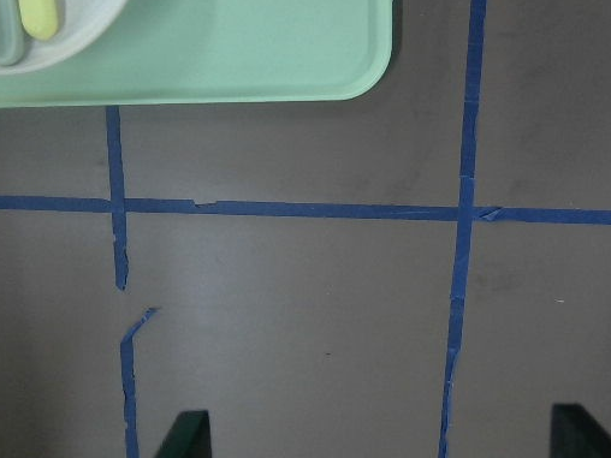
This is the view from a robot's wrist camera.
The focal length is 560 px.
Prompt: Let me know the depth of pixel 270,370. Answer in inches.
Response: 16.5 in

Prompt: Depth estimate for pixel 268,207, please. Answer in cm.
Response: 39.0 cm

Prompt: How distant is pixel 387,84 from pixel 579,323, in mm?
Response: 217 mm

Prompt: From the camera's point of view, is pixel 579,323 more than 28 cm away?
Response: yes

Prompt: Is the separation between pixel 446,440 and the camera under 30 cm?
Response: no

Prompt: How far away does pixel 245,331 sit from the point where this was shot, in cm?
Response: 41.4 cm

